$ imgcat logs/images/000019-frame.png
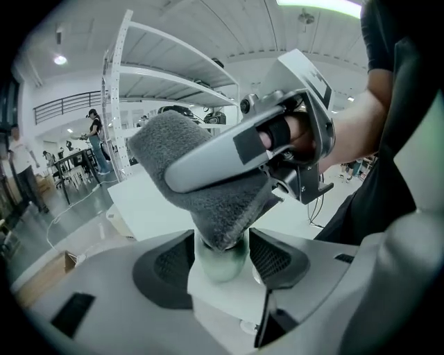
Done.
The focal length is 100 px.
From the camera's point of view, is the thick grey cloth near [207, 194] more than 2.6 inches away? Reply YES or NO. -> YES
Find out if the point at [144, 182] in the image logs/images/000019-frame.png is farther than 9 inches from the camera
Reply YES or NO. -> YES
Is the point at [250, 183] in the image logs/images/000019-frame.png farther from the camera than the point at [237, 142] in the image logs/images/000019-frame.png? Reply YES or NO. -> YES
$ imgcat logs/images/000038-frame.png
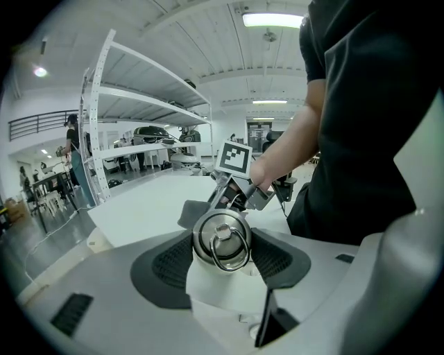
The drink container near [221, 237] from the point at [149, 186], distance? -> 26.7 inches
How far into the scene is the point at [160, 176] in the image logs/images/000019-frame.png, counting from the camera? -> 3.7 inches
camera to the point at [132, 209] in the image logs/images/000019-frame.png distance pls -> 10.7 inches
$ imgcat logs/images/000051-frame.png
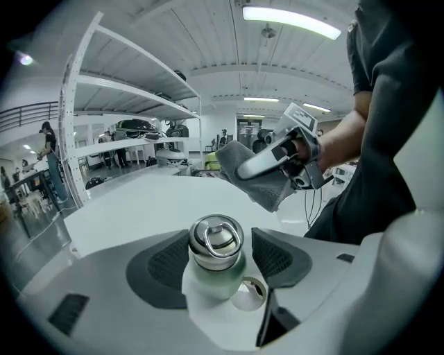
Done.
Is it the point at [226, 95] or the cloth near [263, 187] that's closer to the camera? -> the cloth near [263, 187]
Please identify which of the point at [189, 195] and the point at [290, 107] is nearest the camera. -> the point at [290, 107]
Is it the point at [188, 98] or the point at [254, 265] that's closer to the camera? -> the point at [254, 265]
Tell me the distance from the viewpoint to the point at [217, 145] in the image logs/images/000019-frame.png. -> 3.0 inches
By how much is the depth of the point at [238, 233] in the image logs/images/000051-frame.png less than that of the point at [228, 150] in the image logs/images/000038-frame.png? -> 4.4 inches
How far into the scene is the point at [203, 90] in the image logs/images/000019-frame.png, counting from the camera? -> 36.8 inches
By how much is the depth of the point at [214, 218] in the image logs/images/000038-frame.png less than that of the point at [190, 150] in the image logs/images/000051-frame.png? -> 212.4 inches
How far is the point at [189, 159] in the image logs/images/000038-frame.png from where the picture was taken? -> 60.5 inches
